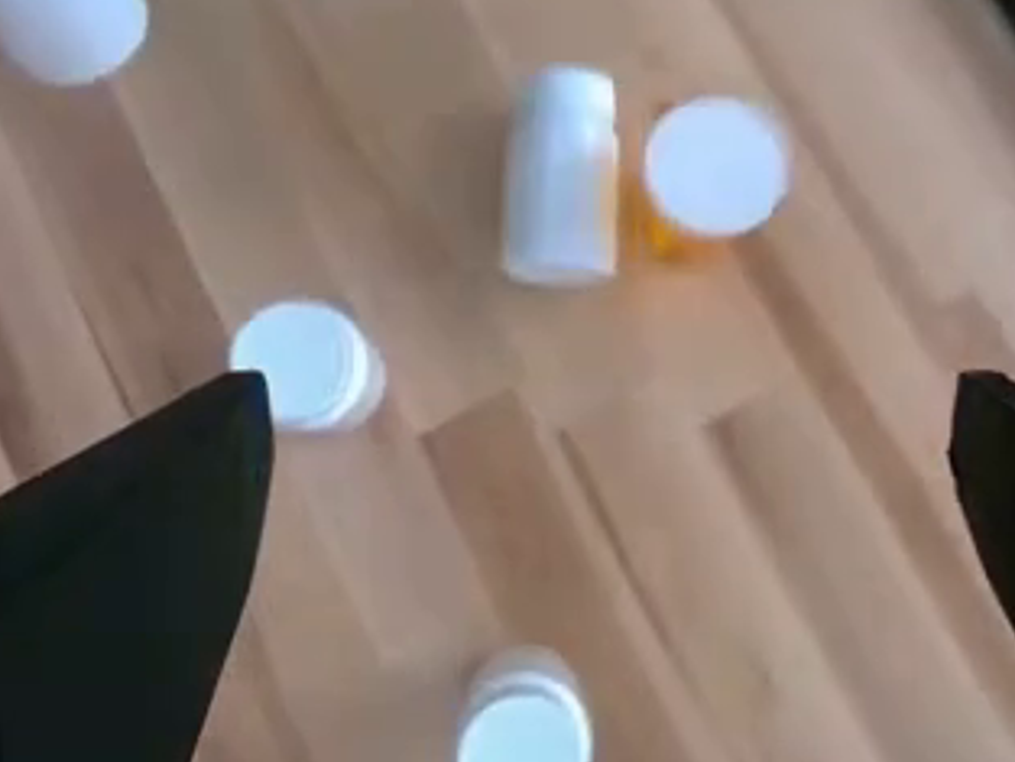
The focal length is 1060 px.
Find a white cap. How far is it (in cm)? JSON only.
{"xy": [715, 147], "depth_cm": 33.1}
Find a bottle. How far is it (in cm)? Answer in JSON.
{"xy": [562, 137], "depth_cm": 36.0}
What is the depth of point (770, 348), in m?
0.38
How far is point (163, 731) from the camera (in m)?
0.08
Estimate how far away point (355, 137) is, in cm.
39.9
